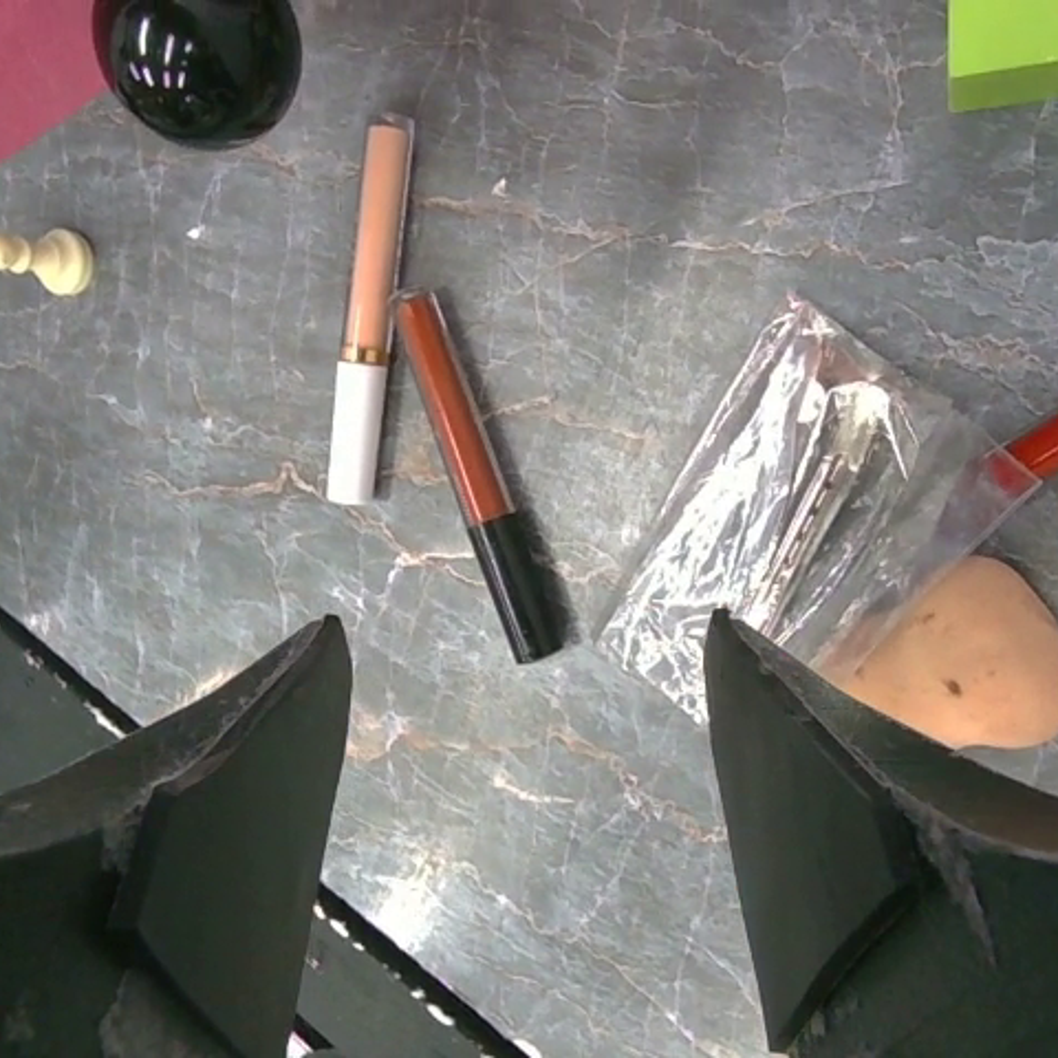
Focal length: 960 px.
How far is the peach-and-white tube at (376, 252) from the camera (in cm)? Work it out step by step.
True span ~ 10.5 cm
Endpoints: (348, 502), (392, 113)
Span in the image = sqrt((392 - 348)**2 + (502 - 113)**2) = 391 px
Distance = focal length * true span / span in the image = 960 * 10.5 / 391 = 25.8 cm
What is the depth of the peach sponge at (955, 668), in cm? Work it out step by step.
True span ~ 3.4 cm
Endpoints: (905, 602), (1016, 748)
Span in the image = sqrt((1016 - 905)**2 + (748 - 602)**2) = 183 px
Distance = focal length * true span / span in the image = 960 * 3.4 / 183 = 17.8 cm
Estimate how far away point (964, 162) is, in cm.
20.3
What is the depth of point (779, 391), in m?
0.215
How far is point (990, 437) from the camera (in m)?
0.207
